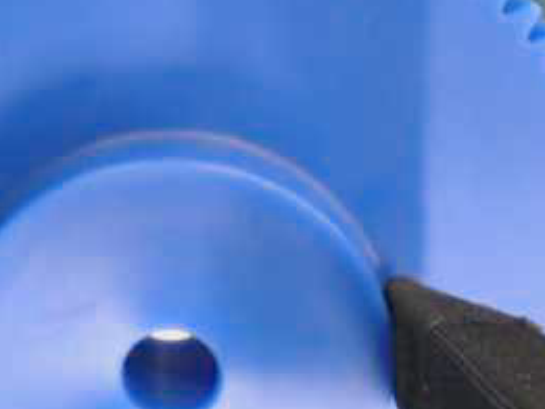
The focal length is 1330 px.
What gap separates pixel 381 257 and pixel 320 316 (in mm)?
17

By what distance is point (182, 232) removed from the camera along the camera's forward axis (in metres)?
0.149

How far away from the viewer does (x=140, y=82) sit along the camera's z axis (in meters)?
0.158

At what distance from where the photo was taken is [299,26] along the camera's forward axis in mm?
157

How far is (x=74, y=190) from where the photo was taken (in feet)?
0.482

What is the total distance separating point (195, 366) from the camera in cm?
16.4

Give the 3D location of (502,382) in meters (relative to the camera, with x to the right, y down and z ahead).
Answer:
(0.020, 0.016, 0.117)

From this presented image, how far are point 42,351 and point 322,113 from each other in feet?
0.143

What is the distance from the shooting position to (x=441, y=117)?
161 millimetres

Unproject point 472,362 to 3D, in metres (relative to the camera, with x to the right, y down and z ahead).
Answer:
(0.019, 0.015, 0.124)

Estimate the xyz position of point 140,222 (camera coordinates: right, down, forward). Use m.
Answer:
(-0.015, 0.002, 0.149)

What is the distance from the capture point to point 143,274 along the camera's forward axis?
0.151 metres

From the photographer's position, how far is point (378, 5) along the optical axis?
0.156 meters

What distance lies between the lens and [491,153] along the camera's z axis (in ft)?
0.536

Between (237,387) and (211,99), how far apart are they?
1.35 inches

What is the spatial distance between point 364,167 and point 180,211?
1.04 inches
